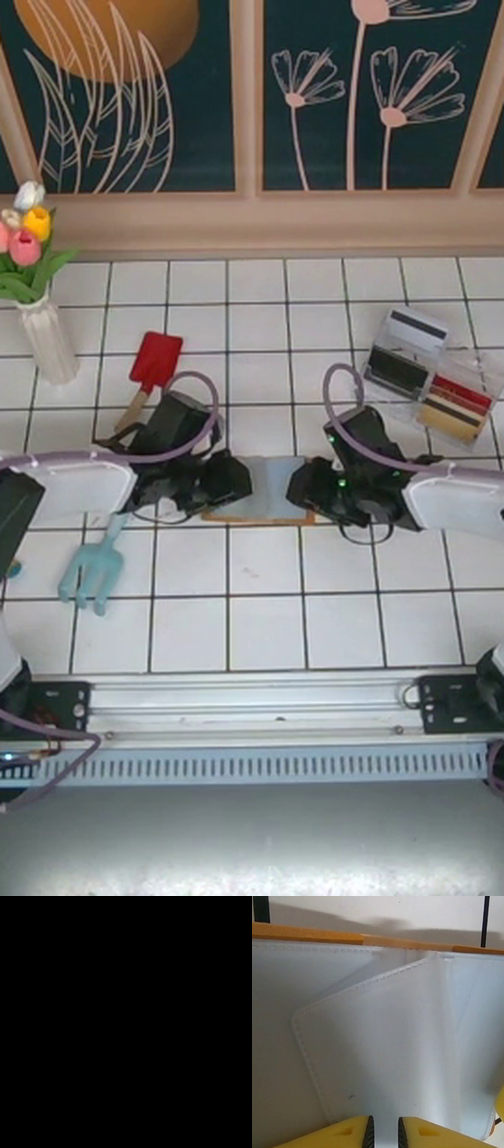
Prompt: Find the gripper-frame vertical offset from the pointing axis to the fanned milky sleeves at (369, 1029). I need it in cm.
Response: 3.3 centimetres up

Prompt: How far is the fanned milky sleeves at (369, 1029) laterally from where the fingertips are, in cm?
Response: 0.5 centimetres left

Prompt: Along the tool's pointing axis, how far past the tip is the fanned milky sleeves at (369, 1029), in cm?
Response: Roughly 0.6 centimetres

